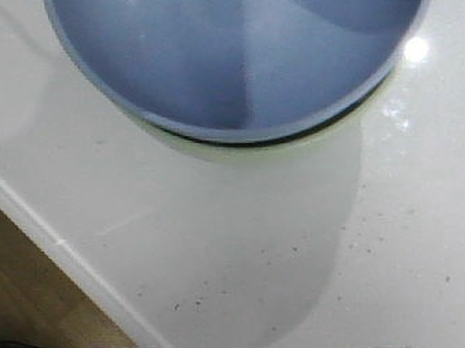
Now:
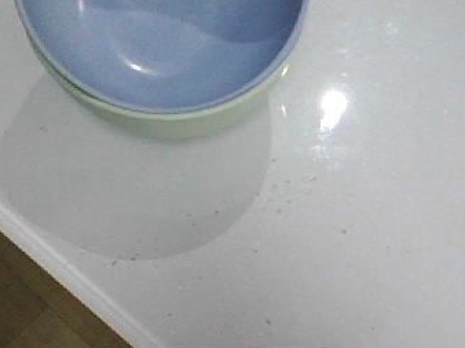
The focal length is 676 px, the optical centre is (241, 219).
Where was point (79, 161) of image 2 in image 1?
[139, 182]
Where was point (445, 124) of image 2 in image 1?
out of view
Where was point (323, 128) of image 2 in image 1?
[424, 147]
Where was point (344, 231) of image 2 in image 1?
[446, 275]
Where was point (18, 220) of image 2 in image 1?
[72, 250]
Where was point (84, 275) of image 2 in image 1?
[143, 317]
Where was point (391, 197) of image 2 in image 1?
out of view
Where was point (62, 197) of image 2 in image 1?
[120, 224]
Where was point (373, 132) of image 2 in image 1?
out of view
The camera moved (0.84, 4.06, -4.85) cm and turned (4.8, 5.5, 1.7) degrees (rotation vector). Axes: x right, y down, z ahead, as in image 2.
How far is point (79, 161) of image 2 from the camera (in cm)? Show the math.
In image 1: (139, 182)
Lens distortion: small
With the camera's turn undone = (139, 182) rotated by (-4.8, -5.5, -1.7) degrees = (71, 243)
Shift in y = 243 - 161 = 82 px
Pixels from centre = 243 - 219 = 24 px
Depth = (focal length * move down - pixels from centre * move ahead) / shift = (676 * 4.06 - 24 * (-4.85)) / 82 = (2744.56 - (-116.4)) / 82 = 2860.96 / 82 = 34.9 cm
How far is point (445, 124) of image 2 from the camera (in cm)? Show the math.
In image 1: out of view, so can't triangulate
Depth ~ 37.1 cm
